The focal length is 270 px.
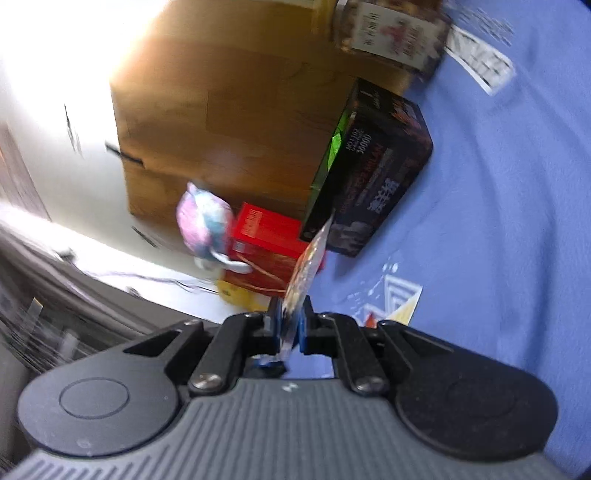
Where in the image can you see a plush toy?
(203, 222)

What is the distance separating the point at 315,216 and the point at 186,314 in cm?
75.8

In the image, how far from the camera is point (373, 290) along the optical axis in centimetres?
27.6

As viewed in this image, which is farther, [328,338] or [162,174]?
[162,174]

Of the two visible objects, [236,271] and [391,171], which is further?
[236,271]

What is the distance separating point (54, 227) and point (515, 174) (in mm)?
1374

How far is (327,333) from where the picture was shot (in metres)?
0.092

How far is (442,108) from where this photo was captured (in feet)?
0.718

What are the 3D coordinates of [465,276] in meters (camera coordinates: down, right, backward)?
(0.025, 0.110, -0.143)

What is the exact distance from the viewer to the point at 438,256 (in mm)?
180

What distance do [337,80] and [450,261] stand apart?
35.2 cm

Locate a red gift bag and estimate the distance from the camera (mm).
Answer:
[266, 236], 565 mm

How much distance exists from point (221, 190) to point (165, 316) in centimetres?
65.0

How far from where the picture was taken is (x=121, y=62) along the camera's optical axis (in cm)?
38.5

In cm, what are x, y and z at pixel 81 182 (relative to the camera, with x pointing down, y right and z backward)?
(-17.4, -66.2, -68.8)

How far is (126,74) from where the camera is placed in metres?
0.406

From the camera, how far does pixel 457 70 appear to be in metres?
0.189

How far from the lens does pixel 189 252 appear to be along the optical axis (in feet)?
2.849

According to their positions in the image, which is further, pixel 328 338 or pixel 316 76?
pixel 316 76
